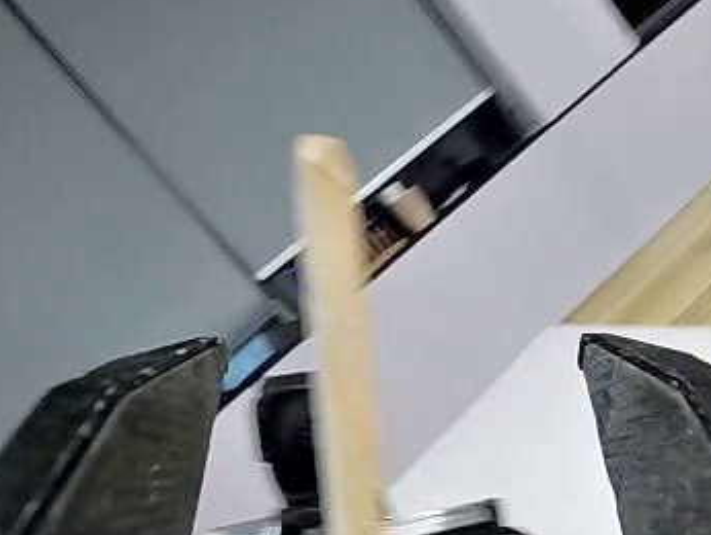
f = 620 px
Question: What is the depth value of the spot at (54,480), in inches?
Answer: 2.5 inches

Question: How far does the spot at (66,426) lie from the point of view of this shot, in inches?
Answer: 2.7 inches

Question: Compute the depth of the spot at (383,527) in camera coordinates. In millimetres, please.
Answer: 184 millimetres

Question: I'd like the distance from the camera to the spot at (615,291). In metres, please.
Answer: 1.069 metres

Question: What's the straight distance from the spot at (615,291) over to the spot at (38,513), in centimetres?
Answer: 111.9 centimetres

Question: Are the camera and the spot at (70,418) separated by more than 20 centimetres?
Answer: no

